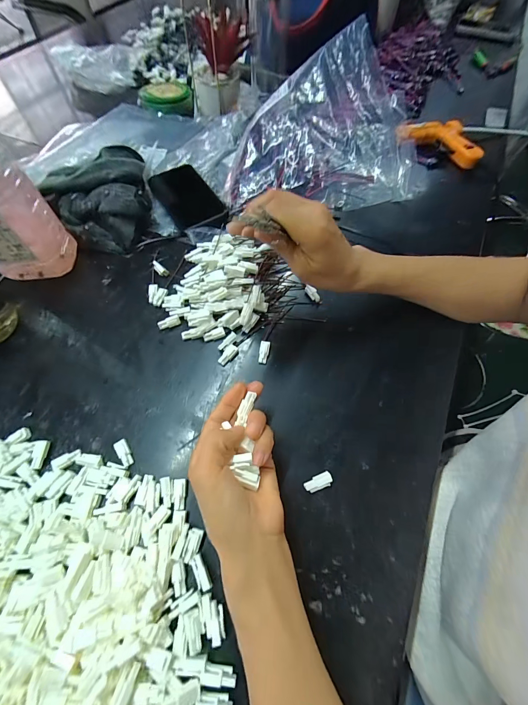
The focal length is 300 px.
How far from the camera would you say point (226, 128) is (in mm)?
513

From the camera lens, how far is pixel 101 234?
415 millimetres

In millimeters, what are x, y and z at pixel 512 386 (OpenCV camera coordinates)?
(421, 58, 504)

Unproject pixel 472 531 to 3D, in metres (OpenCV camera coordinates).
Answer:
(0.186, 0.160, 0.265)

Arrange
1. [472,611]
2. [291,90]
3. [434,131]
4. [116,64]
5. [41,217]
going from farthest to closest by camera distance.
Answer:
[116,64] > [434,131] > [291,90] > [41,217] > [472,611]

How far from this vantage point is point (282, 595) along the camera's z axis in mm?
197

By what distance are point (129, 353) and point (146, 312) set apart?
0.194ft

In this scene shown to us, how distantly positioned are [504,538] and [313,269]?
269 mm

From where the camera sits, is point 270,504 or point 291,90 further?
point 291,90

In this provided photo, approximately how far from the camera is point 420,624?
0.974ft

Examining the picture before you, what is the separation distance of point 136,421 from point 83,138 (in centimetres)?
55.5

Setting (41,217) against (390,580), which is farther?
(41,217)

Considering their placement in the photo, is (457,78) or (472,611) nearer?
(472,611)

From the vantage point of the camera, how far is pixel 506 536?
230 millimetres

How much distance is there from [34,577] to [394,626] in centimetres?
27.8

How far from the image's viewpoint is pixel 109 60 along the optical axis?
645 millimetres

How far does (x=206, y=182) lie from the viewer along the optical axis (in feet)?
1.576

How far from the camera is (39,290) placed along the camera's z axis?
15.42 inches

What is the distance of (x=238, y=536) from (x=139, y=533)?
105 mm

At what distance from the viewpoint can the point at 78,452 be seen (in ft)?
0.937

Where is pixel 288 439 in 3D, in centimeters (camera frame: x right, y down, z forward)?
(2.4, 8.6, 29.4)

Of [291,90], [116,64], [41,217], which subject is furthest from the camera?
[116,64]

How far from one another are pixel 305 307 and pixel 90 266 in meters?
0.298
